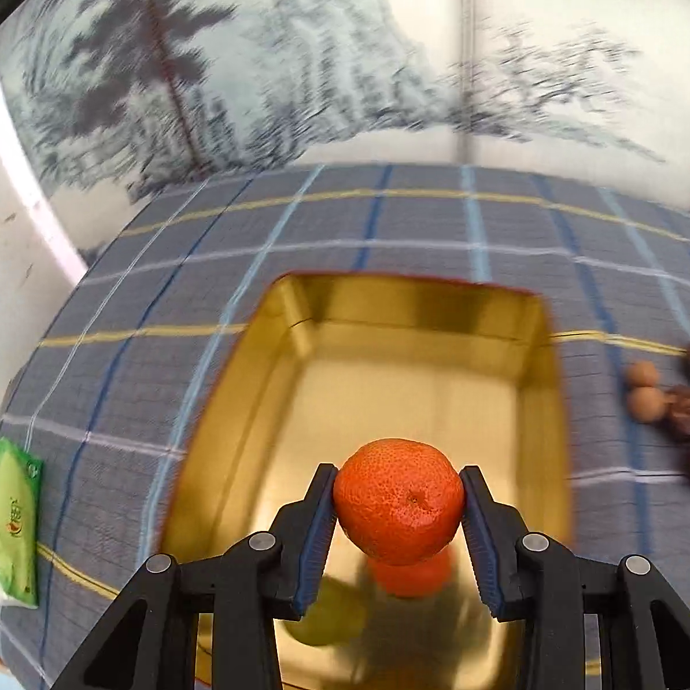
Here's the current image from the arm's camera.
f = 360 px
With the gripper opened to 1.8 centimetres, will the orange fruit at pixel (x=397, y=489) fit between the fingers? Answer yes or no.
No
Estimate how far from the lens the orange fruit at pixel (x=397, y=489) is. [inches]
3.8 inches
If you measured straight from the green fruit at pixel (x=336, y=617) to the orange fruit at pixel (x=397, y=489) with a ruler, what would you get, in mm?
80 millimetres
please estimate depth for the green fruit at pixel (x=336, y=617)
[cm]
12.6 centimetres
